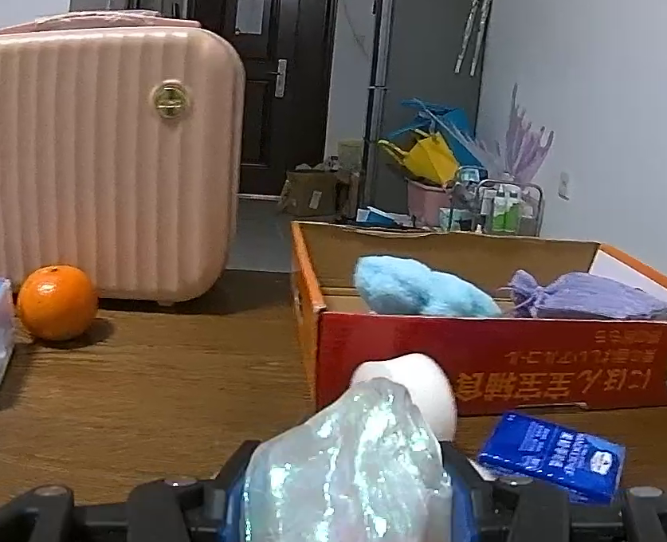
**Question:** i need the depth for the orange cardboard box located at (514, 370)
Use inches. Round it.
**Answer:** 14 in

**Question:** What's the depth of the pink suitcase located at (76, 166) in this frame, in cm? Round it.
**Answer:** 44 cm

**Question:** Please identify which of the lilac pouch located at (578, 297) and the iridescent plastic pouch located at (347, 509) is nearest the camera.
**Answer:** the iridescent plastic pouch

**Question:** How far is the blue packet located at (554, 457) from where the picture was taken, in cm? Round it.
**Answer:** 28 cm

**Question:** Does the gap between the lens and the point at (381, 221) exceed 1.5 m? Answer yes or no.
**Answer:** yes

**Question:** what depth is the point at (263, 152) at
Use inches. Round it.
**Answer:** 187 in

